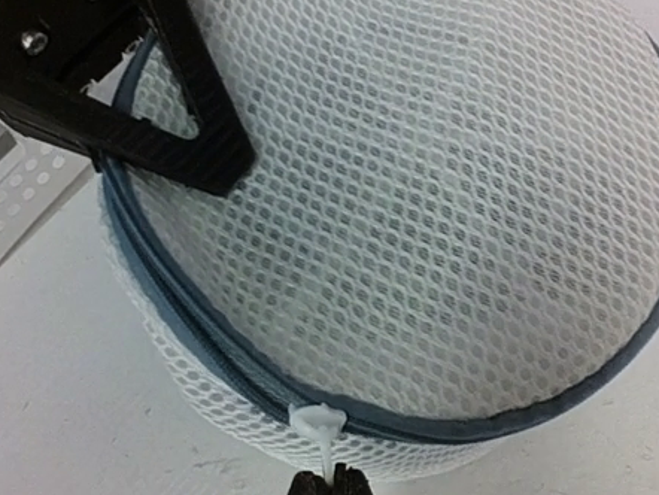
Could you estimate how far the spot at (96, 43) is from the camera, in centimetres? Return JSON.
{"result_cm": 12.1}

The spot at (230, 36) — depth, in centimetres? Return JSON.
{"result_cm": 13.4}

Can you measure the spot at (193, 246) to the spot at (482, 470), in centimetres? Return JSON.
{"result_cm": 14.7}

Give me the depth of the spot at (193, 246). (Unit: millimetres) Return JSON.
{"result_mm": 121}

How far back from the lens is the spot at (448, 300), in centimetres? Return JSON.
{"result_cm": 11.8}

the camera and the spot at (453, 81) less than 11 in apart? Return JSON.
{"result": true}

